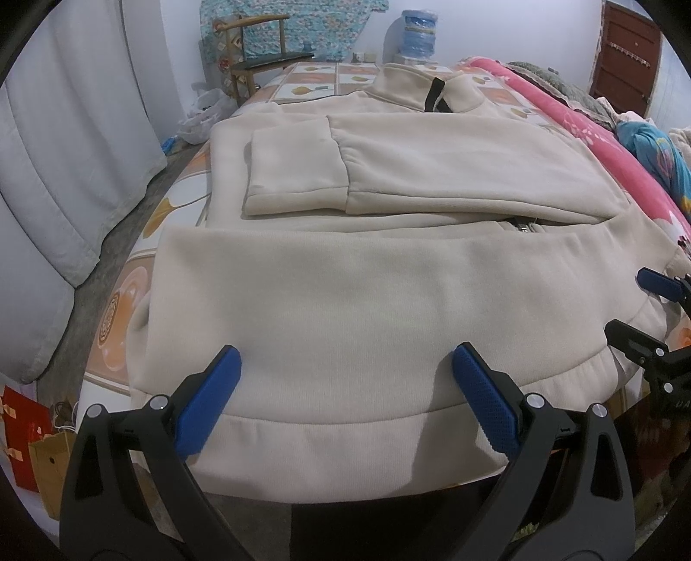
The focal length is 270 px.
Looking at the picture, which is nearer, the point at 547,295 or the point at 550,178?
the point at 547,295

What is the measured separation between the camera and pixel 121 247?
0.81 metres

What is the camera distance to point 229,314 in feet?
0.38

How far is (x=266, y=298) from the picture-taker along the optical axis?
120 mm

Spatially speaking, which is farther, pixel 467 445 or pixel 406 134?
pixel 406 134

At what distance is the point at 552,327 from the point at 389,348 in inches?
3.65

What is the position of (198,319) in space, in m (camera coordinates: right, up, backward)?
(-0.071, -0.022, -0.110)

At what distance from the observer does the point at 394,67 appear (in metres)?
0.26

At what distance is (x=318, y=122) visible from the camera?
0.21 metres

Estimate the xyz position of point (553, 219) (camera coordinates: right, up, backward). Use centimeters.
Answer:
(15.5, 4.1, -15.4)

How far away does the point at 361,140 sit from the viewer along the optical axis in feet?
0.59

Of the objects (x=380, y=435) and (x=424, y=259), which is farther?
(x=424, y=259)

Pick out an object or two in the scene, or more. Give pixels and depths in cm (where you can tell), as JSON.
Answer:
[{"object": "wooden chair", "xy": [258, 47]}, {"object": "cream jacket", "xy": [388, 276], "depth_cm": 12.7}, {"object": "water bottle", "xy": [417, 26]}, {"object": "bed", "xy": [311, 82], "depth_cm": 38.2}]

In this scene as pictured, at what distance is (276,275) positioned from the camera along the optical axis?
0.413 feet

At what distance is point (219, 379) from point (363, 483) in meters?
0.07

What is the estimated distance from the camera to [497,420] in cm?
6.6

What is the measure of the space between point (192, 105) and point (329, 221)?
6.124 ft

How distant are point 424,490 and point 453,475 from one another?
0.044ft
